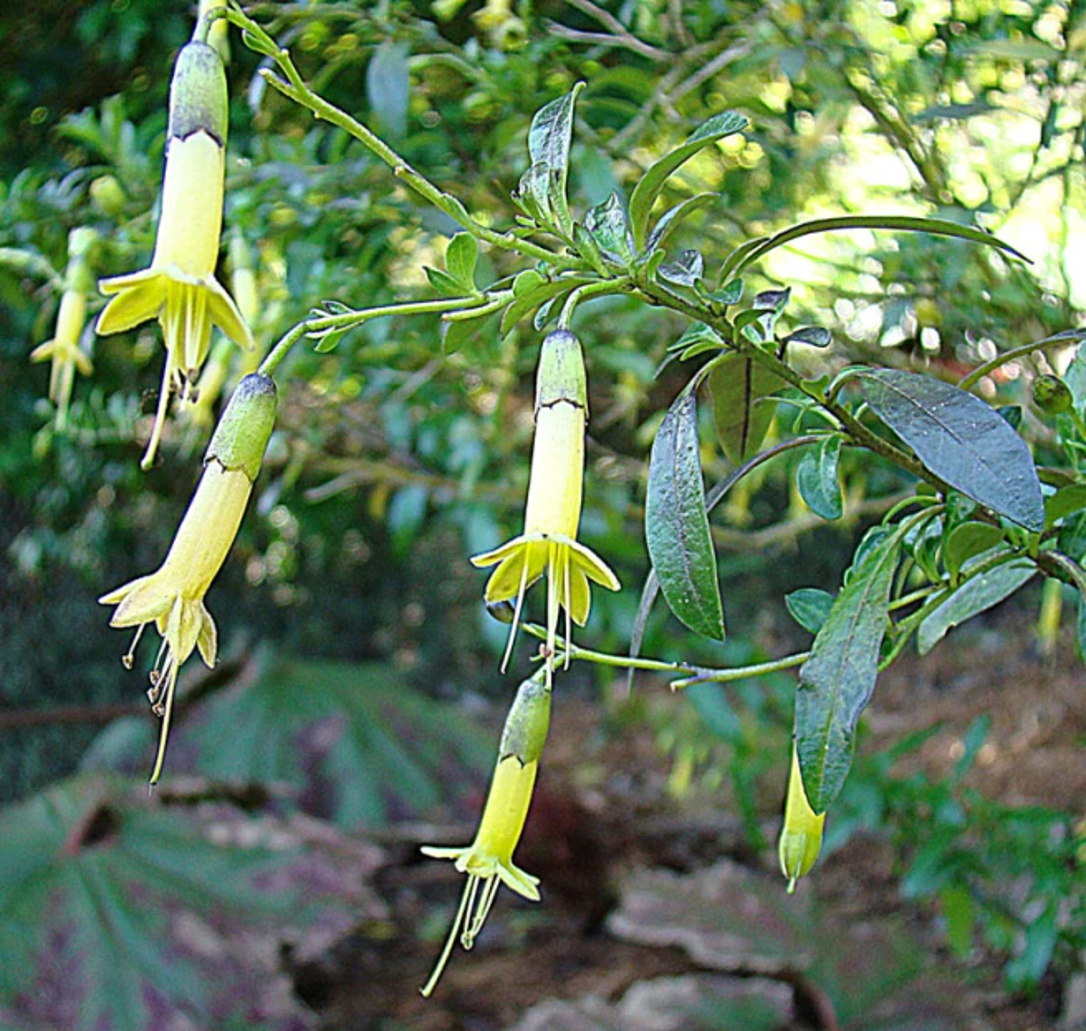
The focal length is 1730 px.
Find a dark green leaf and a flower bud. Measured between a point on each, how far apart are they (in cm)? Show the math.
Dark green leaf: at (843, 676), depth: about 22.1 cm
Flower bud: at (798, 829), depth: about 24.1 cm
Difference across the image: about 2.3 cm
Depth difference = 24.1 - 22.1 = 2.0 cm
Total distance = sqrt(difference across the image^2 + depth difference^2) = sqrt(2.3^2 + 2.0^2) = 3.0 cm
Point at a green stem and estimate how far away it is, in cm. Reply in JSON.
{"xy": [379, 144], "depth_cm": 20.6}
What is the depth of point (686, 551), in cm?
22.0
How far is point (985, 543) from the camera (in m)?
0.237
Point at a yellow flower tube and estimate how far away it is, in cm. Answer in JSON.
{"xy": [184, 237], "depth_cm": 22.5}
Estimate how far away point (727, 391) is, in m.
0.247
